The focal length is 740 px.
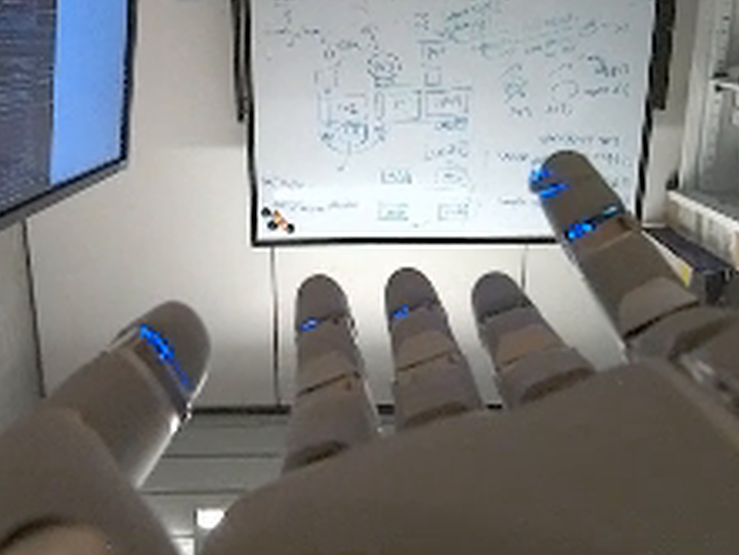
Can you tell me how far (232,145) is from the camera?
243.3 cm

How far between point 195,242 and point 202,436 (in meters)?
0.619

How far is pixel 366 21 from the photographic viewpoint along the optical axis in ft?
6.933

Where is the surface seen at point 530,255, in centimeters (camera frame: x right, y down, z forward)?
(53.0, -7.5, 262.3)

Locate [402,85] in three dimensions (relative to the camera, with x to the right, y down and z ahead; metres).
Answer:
(0.087, -0.521, 2.170)

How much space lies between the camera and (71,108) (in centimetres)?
108.4

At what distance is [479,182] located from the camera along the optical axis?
89.21 inches

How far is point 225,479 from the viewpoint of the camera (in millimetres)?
2324

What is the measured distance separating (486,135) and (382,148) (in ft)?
0.999

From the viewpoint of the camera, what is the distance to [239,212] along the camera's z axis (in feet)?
8.213

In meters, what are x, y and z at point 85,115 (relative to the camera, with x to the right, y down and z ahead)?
(-0.460, -0.241, 1.134)

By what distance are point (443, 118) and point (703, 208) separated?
2.534ft

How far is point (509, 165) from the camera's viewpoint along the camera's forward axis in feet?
7.400

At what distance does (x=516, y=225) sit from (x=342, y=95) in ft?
2.102

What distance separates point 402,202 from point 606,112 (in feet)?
2.057

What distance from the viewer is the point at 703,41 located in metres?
2.253

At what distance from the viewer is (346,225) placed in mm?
2290
